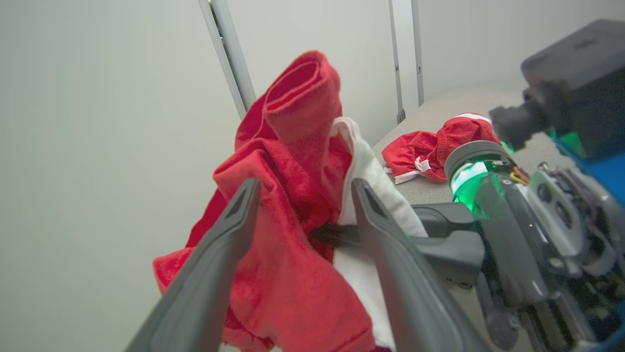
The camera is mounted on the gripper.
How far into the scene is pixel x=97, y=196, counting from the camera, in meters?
0.450 m
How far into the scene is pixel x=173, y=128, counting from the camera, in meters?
0.546 m
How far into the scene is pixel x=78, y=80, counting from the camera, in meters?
0.411 m
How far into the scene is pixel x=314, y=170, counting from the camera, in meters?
0.118 m
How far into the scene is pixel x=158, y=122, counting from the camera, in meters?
0.522 m
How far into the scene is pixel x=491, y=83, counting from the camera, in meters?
1.060 m
